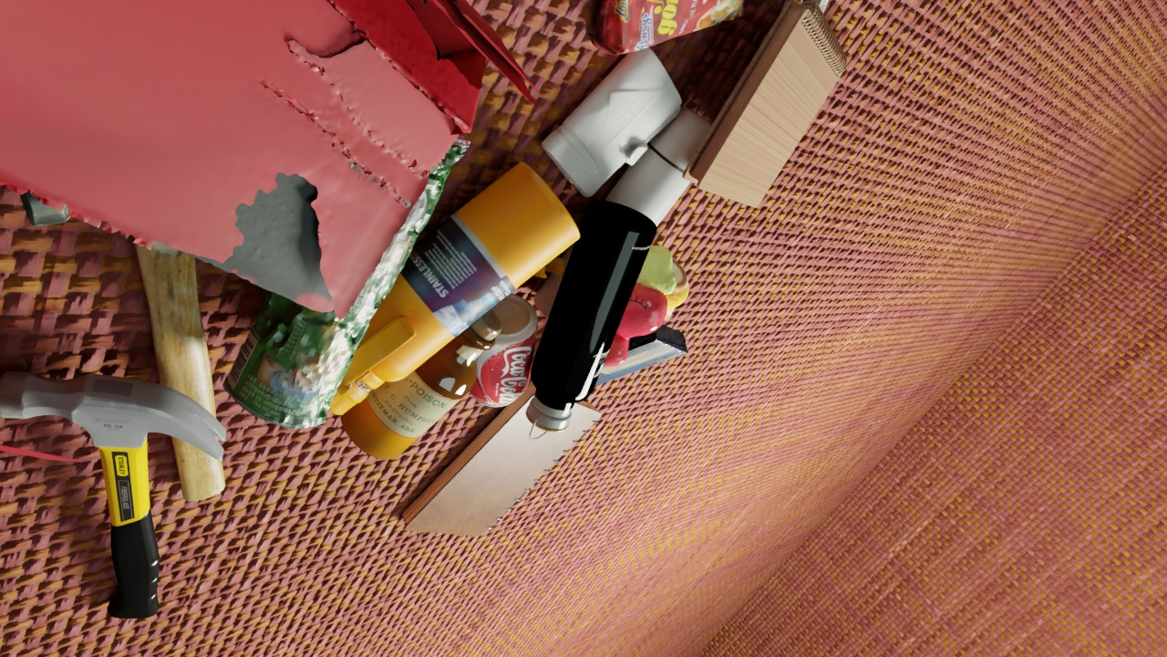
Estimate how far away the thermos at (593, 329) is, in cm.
74.1
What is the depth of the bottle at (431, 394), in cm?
70.7
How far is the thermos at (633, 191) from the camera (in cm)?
75.7
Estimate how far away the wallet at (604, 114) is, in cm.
67.5
